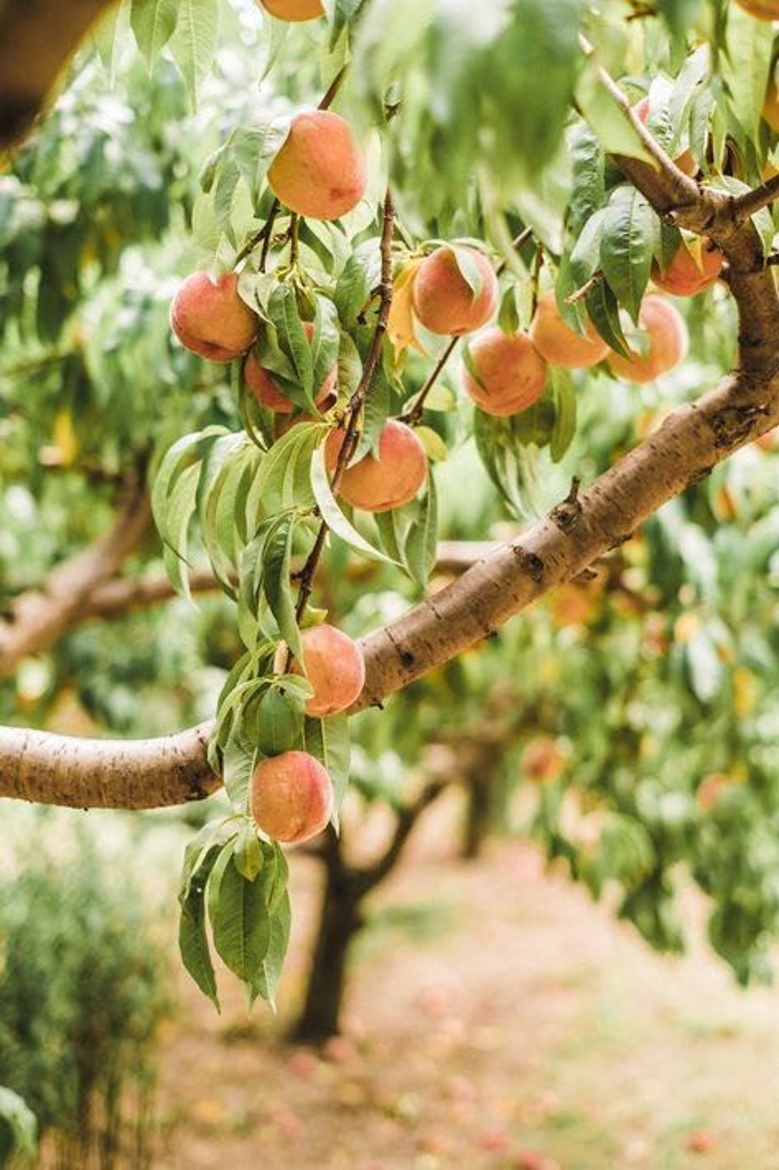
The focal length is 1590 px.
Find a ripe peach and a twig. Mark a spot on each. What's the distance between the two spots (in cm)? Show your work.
Ripe peach: at (318, 167), depth ≈ 110.6 cm
Twig: at (353, 402), depth ≈ 115.8 cm
Difference across the image ≈ 15.9 cm
Depth difference = 115.8 - 110.6 = 5.2 cm
Total distance = √(difference across the image² + depth difference²) = √(15.9² + 5.2²) = 16.7 cm
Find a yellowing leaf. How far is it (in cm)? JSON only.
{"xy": [404, 312], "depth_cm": 129.3}
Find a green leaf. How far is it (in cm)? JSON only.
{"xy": [282, 584], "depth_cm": 109.5}
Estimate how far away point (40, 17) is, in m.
0.799
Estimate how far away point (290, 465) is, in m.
1.174
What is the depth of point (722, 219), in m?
1.121
